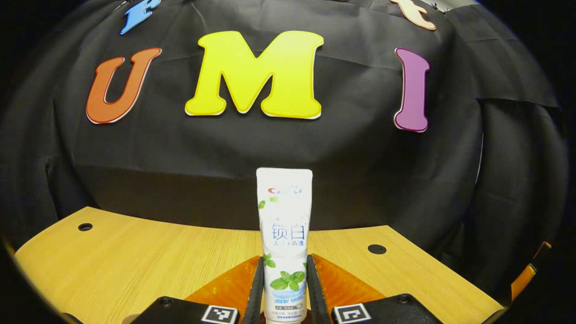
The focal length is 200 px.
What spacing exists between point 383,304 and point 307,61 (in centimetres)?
53.7

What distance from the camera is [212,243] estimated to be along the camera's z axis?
41.0 cm

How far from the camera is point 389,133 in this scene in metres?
0.492

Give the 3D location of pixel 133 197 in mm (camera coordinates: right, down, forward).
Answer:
(-450, 104, 424)

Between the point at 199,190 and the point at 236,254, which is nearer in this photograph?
the point at 236,254

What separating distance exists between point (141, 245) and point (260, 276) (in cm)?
40.1

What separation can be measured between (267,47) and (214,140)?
0.316 metres

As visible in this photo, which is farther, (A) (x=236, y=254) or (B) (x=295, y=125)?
(B) (x=295, y=125)

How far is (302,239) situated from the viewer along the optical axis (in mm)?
109

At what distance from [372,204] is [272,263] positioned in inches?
20.22

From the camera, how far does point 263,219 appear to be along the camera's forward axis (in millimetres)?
111

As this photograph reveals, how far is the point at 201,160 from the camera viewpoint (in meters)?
0.452

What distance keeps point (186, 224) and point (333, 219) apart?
422mm

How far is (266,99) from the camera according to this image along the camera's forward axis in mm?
452

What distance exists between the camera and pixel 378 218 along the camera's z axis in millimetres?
552

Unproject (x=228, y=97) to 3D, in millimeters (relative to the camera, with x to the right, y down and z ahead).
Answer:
(-146, -185, 447)

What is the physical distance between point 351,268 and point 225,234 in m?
0.328

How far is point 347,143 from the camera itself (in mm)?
481

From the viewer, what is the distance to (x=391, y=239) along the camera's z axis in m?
0.454

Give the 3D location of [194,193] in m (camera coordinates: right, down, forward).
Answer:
(-0.243, 0.091, 0.459)
